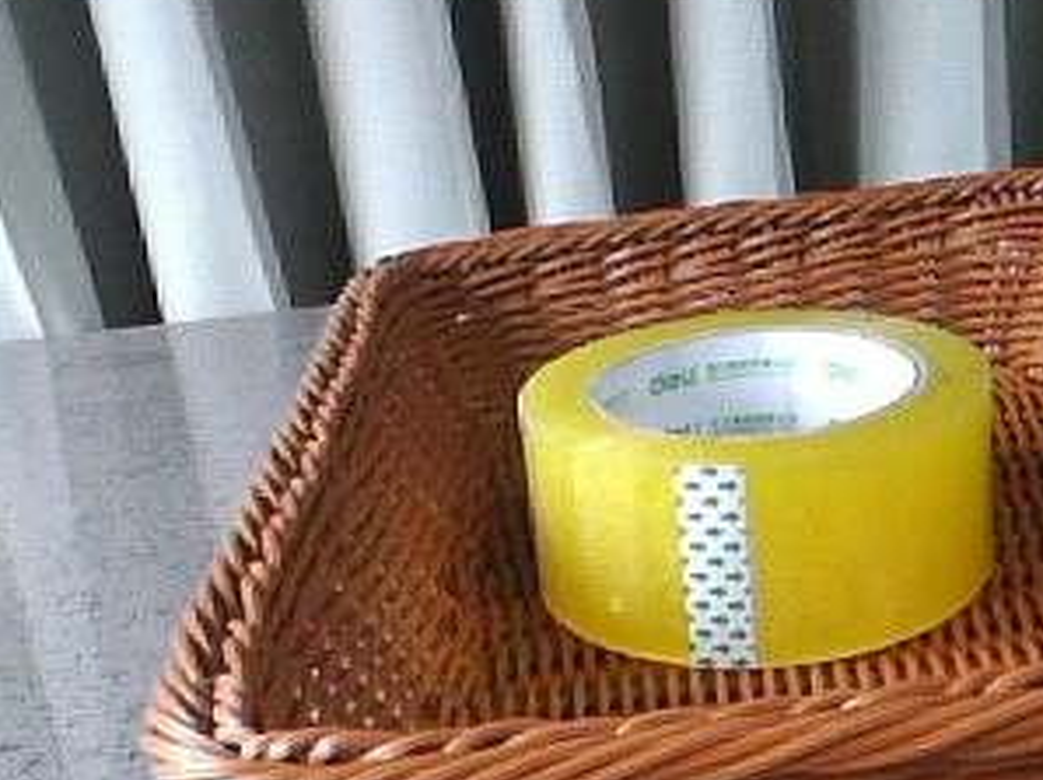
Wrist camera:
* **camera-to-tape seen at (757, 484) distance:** 360 millimetres
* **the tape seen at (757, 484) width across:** 106 millimetres
